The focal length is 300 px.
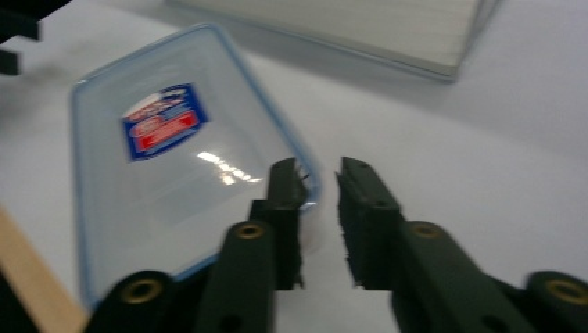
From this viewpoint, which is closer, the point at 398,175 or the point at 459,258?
the point at 459,258

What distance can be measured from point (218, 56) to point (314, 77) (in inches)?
4.01

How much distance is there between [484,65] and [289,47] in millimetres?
180

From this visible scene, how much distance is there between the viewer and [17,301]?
216 millimetres

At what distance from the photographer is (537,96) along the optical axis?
224mm

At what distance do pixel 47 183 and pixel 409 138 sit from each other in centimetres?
31.8

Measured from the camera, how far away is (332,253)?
0.633 feet

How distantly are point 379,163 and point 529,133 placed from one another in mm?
105

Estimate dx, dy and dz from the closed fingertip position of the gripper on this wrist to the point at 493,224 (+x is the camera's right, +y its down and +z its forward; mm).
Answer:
(113, 29, 71)

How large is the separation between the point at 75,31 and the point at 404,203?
482mm

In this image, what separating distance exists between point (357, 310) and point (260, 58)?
0.817 ft

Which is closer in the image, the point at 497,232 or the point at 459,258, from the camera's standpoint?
the point at 459,258

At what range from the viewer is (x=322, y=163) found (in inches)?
9.07

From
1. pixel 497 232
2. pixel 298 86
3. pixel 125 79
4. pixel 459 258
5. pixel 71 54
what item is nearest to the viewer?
pixel 459 258

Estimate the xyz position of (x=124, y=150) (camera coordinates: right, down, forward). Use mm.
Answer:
(-104, -10, 184)

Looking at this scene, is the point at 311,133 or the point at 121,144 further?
the point at 311,133

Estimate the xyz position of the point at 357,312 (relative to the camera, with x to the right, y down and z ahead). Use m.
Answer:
(0.036, 0.084, 0.172)

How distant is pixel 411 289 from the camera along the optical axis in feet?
0.21

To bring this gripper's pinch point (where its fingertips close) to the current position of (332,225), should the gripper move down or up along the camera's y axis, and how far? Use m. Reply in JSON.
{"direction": "down", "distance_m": 0.033}

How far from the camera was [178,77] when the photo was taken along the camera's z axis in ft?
0.68

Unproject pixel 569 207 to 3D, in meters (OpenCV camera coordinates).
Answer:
(0.166, 0.025, 0.180)

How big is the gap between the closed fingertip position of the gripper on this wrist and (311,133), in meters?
0.14

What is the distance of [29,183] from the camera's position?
0.908 feet

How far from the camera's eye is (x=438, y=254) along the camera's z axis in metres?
0.06

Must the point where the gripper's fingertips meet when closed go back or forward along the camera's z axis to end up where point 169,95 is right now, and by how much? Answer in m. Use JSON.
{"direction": "forward", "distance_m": 0.087}

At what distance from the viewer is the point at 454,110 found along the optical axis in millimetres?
232

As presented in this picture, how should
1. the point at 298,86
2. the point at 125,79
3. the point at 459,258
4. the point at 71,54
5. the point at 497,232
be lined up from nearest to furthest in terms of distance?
the point at 459,258 < the point at 497,232 < the point at 125,79 < the point at 298,86 < the point at 71,54
